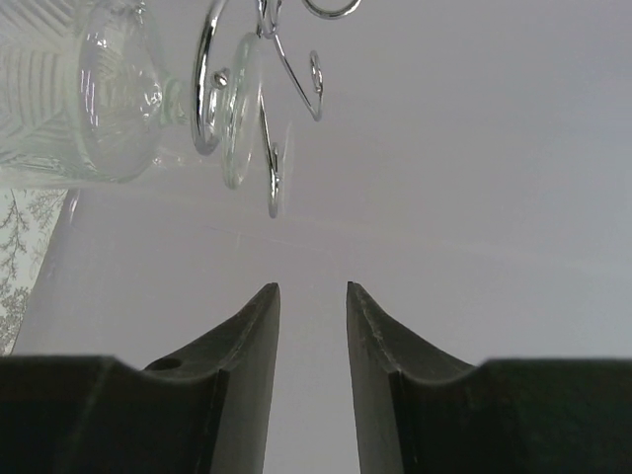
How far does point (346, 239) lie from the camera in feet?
1.596

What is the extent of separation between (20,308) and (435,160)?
0.543 metres

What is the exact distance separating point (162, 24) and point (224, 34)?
0.100m

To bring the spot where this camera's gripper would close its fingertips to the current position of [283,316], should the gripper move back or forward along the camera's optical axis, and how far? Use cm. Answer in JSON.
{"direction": "forward", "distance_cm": 32.2}

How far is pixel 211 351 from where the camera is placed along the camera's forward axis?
0.082 metres

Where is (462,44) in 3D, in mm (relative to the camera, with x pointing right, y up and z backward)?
(201, 270, -528)

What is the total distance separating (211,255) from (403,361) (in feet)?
1.454

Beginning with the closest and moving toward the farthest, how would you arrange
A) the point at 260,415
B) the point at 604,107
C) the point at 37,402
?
the point at 37,402 → the point at 260,415 → the point at 604,107

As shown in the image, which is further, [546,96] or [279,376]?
[546,96]

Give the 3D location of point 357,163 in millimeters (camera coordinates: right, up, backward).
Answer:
(54, 101, -505)

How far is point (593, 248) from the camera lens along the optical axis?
46.5 cm

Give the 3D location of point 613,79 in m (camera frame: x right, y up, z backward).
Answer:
(0.391, 0.213, -0.505)

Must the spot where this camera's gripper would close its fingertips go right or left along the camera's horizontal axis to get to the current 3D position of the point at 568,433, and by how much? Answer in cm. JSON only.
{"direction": "right", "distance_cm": 2.1}

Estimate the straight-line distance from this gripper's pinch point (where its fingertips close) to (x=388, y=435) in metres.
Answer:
0.091

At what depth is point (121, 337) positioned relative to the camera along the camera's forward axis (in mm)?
477

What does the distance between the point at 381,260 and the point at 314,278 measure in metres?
0.086

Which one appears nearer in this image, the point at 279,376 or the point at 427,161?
the point at 279,376

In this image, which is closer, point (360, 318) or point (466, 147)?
point (360, 318)

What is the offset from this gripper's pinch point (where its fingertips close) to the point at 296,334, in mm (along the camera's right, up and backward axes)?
(-22, -92, -316)

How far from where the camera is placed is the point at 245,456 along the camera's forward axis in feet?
0.249

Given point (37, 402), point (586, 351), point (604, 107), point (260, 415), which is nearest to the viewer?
point (37, 402)

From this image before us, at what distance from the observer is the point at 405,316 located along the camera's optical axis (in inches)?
18.27

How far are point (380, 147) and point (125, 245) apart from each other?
356 millimetres

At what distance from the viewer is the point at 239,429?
68 millimetres

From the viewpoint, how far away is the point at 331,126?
1.700 ft

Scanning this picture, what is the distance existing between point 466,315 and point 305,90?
361 millimetres

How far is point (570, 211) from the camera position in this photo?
476 millimetres
